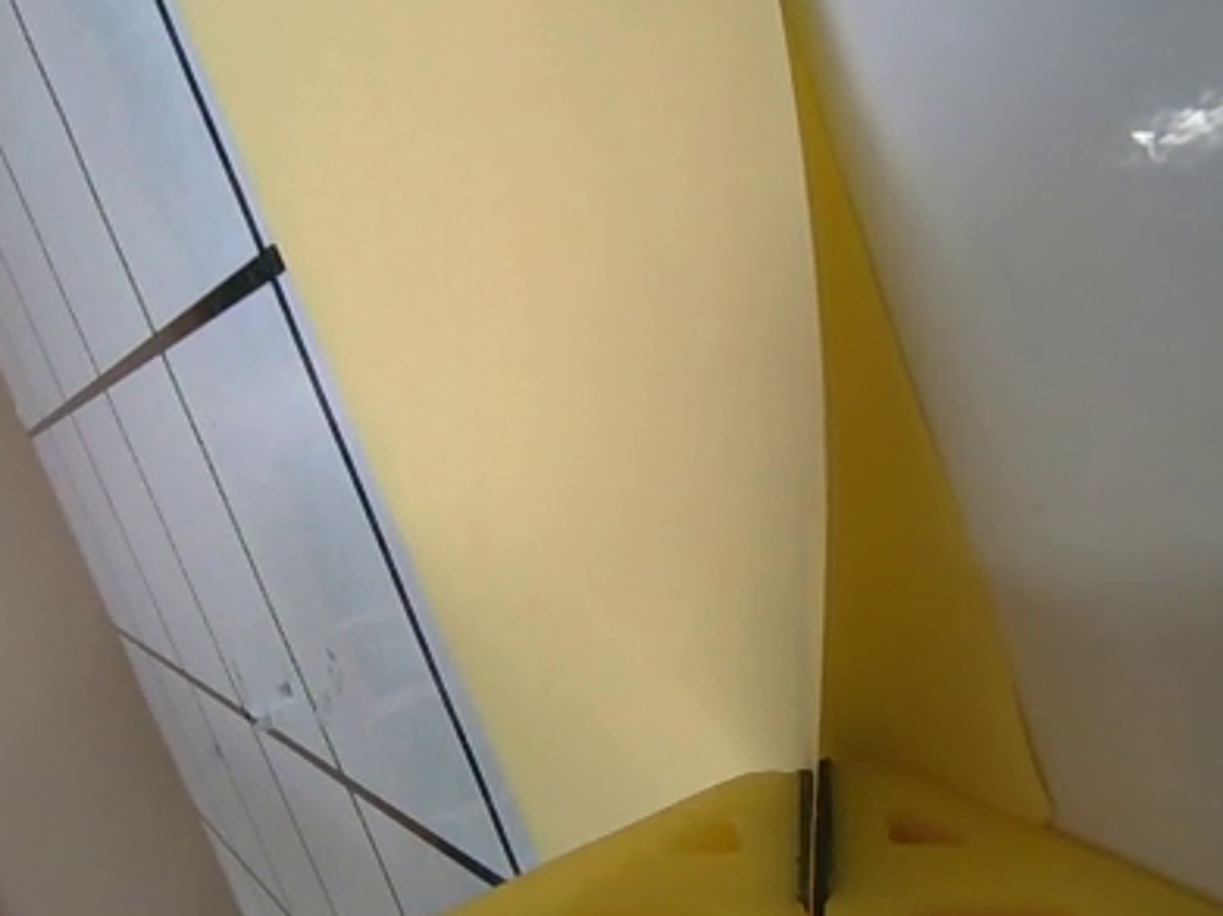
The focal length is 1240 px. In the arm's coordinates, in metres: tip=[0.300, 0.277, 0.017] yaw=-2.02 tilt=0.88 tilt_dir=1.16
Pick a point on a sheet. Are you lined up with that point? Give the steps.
Sheet: at (514, 245)
Where the gripper would land if lowered straight down: (864, 806)
Offset right in the picture ~ -0.042 m
Offset up in the picture ~ 0.035 m
Picture right, in the arm's axes = (cos(yaw), sin(yaw)) = (cos(-2.02), sin(-2.02)) = (-0.434, -0.901)
Picture up, in the arm's axes = (-sin(yaw), cos(yaw)) = (0.901, -0.434)
Move = offset right * picture right + offset up * picture up = -0.042 * (-0.434, -0.901) + 0.035 * (0.901, -0.434) = (0.050, 0.023) m
Goal = tip + move = (0.300, 0.277) + (0.050, 0.023) = (0.350, 0.300) m
Distance to move = sqrt(0.050**2 + 0.023**2) = 0.055 m
Lined up (within 0.02 m)? 0.055 >= 0.02, so no
